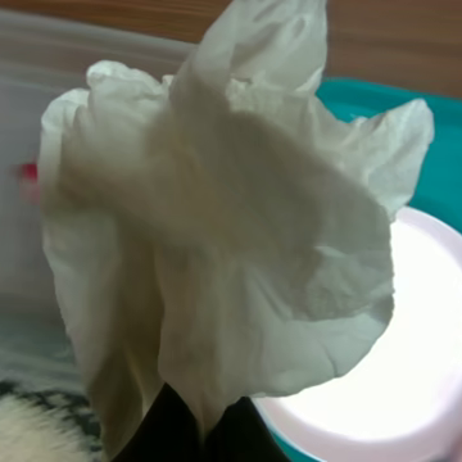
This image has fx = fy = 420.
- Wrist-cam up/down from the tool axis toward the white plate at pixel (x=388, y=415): Down
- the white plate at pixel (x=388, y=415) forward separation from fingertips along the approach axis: 0.143 meters
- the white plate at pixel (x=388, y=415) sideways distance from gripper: Right: 0.134 meters
